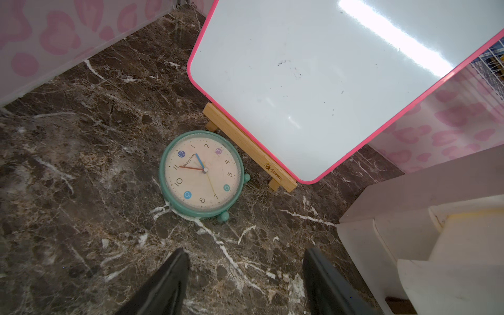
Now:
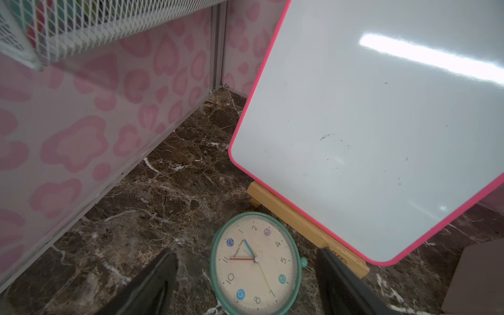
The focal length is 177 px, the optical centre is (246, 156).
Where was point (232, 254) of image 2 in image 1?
[183, 164]
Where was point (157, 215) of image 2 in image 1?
[102, 122]
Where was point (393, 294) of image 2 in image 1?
[311, 209]
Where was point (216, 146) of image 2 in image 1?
[176, 67]
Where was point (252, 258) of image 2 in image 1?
[201, 168]
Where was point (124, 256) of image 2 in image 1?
[62, 155]
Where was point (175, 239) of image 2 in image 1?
[123, 148]
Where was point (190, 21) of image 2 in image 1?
out of view
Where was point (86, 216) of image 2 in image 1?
[6, 108]
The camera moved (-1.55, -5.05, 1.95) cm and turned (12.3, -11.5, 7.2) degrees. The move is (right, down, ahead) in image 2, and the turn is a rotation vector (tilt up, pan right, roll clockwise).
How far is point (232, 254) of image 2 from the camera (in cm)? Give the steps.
Same point in image 1: (183, 164)
Lens distortion: small, but non-square pixels can throw off triangulation
Estimated depth ≈ 23.8 cm
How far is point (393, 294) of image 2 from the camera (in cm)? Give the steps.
Same point in image 1: (311, 209)
Lens distortion: small, but non-square pixels can throw off triangulation
Estimated depth ≈ 27.1 cm
